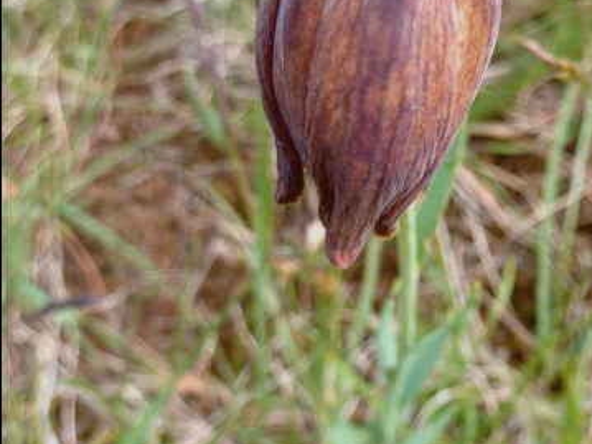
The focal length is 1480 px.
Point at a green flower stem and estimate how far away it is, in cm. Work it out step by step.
Position in the image: (408, 276)
Opposite edges: (408, 352), (411, 205)
Apparent span = √((411 − 408)² + (352 − 205)²) = 147 px
Actual span ≈ 1.7 cm
Depth = focal length × actual span / apparent span = 1480 × 1.7 / 147 = 17.1 cm
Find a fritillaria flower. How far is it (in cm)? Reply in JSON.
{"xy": [375, 38], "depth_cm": 13.5}
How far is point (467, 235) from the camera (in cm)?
24.5
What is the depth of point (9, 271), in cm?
22.2
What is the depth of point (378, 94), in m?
0.135
